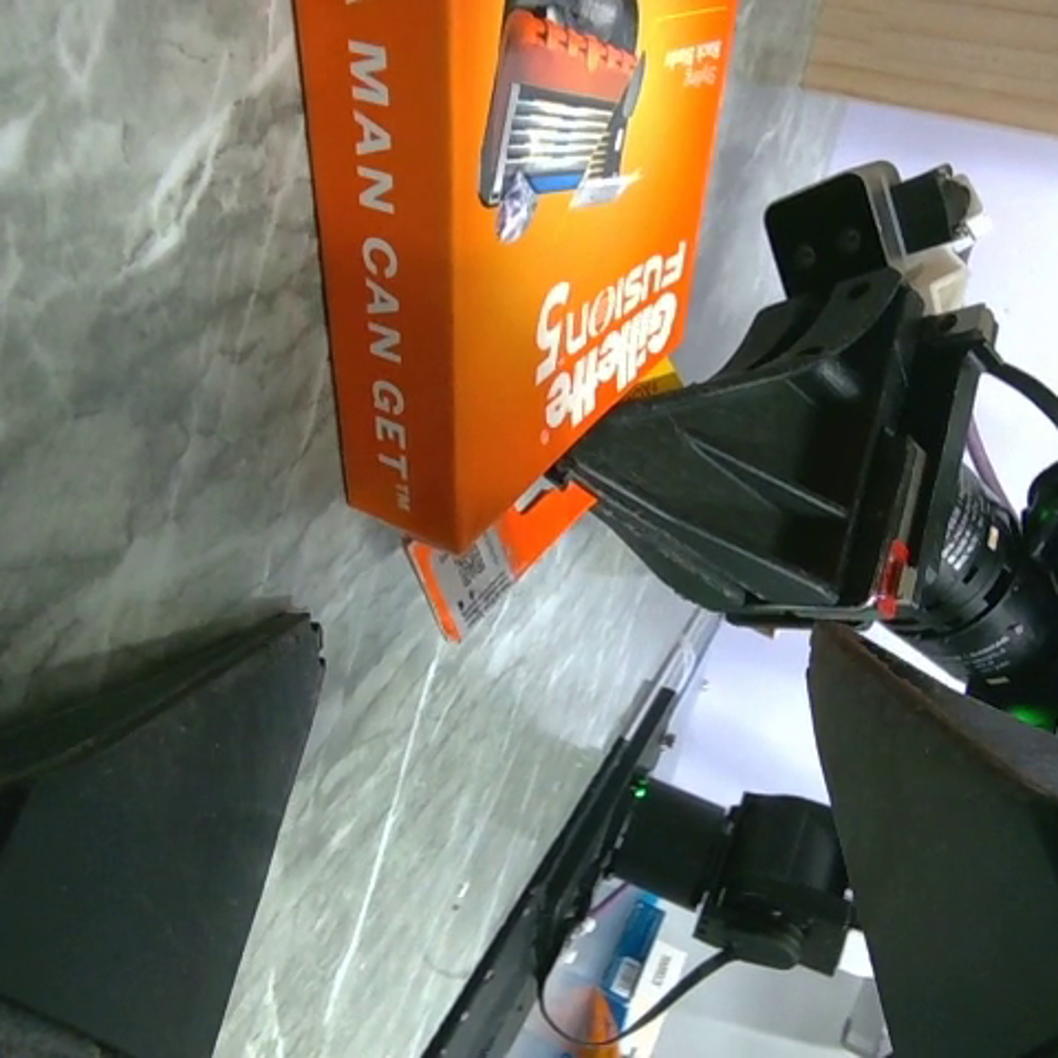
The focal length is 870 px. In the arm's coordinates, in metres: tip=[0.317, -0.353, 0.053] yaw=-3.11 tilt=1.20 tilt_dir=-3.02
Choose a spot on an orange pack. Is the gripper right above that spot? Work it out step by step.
Orange pack: at (514, 148)
Going straight down, the gripper lands at: (350, 568)
Error right in the picture: about 0.025 m
Error up in the picture: about 0.071 m
Picture right, in the arm's axes = (cos(yaw), sin(yaw)) = (cos(-3.11), sin(-3.11)) = (-1.000, -0.032)
Picture up, in the arm's axes = (-sin(yaw), cos(yaw)) = (0.032, -1.000)
Move = error right * picture right + error up * picture up = 0.025 * (-1.000, -0.032) + 0.071 * (0.032, -1.000) = (-0.023, -0.072) m
Goal = tip + move = (0.317, -0.353) + (-0.023, -0.072) = (0.294, -0.425) m
Length of the move = sqrt((-0.023)^2 + (-0.072)^2) = 0.076 m
Lined up (within 0.02 m)? 0.076 >= 0.02, so no
